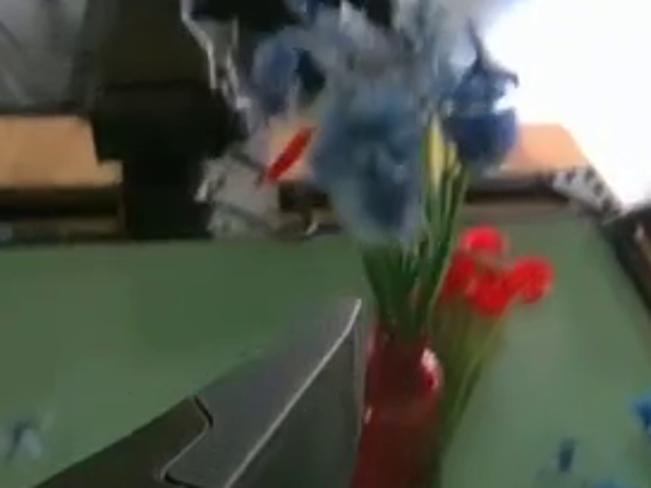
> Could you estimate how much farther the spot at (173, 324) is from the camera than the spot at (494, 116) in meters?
0.278 m farther.
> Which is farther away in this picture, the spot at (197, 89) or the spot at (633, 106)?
The spot at (633, 106) is further.
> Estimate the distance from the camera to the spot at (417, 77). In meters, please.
Approximately 0.276 m.
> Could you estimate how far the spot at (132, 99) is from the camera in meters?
It's roughly 0.512 m from the lens.
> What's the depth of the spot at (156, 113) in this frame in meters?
0.515 m or so.
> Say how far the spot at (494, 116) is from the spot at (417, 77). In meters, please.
Around 0.034 m.
